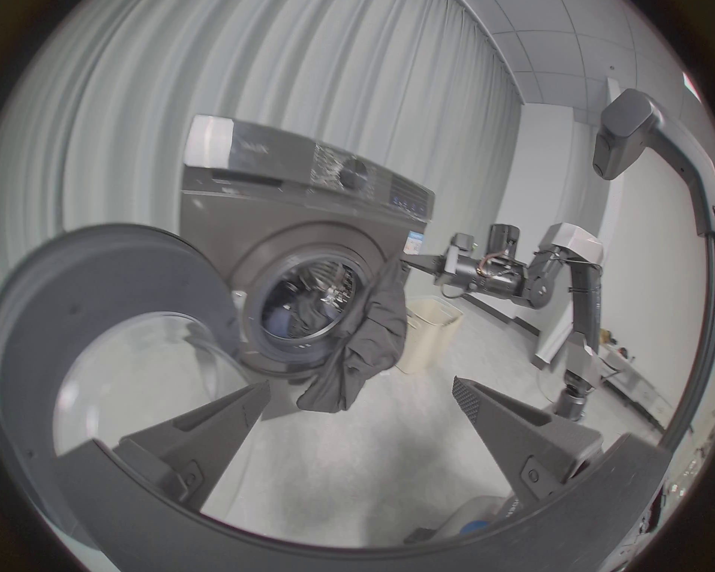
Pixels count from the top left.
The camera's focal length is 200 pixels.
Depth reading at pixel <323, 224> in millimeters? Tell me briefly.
Looks like 388mm.

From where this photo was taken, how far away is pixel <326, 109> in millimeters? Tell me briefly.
It's about 682mm away.

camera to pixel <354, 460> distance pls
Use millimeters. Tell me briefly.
The depth is 526mm.

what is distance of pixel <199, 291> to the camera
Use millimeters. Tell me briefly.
About 208mm from the camera.

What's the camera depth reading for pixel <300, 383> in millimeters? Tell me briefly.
Around 581mm.

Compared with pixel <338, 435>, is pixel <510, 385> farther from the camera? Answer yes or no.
yes

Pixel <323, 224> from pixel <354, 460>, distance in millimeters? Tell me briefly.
About 740mm apart.

